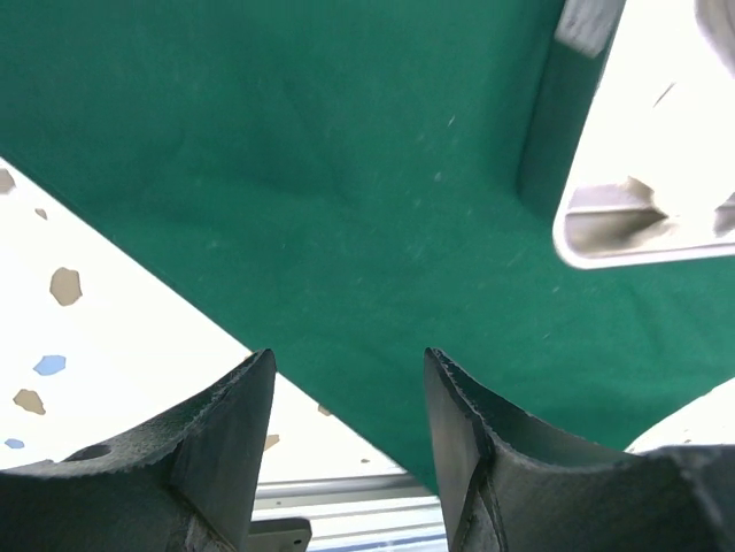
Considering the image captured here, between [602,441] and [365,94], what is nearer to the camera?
[365,94]

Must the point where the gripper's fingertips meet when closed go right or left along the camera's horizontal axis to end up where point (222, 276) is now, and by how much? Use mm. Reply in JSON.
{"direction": "left", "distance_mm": 62}

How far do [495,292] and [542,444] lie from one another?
193 mm

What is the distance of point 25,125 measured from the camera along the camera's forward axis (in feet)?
0.503

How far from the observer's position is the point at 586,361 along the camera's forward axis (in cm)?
32.3

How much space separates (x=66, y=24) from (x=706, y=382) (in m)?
0.498

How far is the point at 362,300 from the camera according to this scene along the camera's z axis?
0.236 meters

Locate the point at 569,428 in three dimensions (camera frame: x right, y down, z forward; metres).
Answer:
(0.161, 0.123, 0.369)

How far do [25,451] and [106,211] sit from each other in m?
0.150

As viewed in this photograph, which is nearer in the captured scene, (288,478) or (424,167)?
(424,167)

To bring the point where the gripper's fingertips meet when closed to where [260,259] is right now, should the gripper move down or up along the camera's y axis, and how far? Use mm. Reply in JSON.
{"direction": "up", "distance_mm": 34}

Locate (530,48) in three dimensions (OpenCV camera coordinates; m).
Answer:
(0.066, -0.098, 0.188)

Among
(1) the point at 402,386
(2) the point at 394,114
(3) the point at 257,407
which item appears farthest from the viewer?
(1) the point at 402,386

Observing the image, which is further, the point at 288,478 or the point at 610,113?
the point at 288,478

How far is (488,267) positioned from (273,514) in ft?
0.771

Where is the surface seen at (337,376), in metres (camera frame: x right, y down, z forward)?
(-0.022, 0.056, 0.262)

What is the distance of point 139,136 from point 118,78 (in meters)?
0.020

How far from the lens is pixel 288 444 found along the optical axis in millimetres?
284

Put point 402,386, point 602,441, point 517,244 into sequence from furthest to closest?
point 602,441, point 402,386, point 517,244

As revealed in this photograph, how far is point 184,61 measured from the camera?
15.6 centimetres

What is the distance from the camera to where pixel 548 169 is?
196 millimetres

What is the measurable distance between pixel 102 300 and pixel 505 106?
19.9 centimetres

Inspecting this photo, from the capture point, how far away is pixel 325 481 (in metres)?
0.318

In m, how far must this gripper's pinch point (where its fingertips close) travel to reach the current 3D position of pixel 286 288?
0.082

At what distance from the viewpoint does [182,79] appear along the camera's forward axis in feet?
0.522

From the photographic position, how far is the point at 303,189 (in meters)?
0.194

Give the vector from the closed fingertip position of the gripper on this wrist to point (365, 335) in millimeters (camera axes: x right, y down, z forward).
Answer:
(3, 6, 102)
